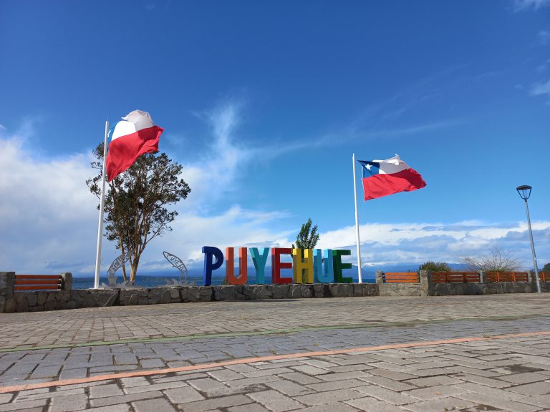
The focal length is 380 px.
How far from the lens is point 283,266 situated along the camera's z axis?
1858cm

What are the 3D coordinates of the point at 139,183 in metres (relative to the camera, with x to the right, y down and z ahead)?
(-7.36, -1.22, 20.86)

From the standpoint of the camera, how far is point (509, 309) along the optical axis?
1112 centimetres

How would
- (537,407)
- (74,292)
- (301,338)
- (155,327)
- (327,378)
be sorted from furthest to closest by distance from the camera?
(74,292) > (155,327) > (301,338) > (327,378) > (537,407)

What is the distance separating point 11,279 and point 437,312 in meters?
12.8

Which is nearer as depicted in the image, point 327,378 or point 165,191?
point 327,378

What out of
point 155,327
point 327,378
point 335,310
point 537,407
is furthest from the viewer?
point 335,310

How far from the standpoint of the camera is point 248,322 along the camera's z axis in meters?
8.12

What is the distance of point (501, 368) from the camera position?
3.71m

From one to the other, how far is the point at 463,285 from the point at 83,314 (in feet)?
62.3

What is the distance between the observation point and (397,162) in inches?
781

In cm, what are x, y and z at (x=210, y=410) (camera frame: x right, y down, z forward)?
(-43, 136, 255)

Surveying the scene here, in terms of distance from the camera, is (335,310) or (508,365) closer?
(508,365)

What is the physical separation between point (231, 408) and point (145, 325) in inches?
230

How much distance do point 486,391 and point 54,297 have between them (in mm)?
13774

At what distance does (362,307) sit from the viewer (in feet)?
39.1

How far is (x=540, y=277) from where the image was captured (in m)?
25.9

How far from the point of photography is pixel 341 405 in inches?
104

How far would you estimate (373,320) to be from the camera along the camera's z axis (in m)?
8.20

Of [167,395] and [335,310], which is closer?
[167,395]

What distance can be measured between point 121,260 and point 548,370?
14.9m

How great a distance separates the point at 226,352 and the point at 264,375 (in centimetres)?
129

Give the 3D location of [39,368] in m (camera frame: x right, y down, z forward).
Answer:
(-2.41, 1.66, 3.93)
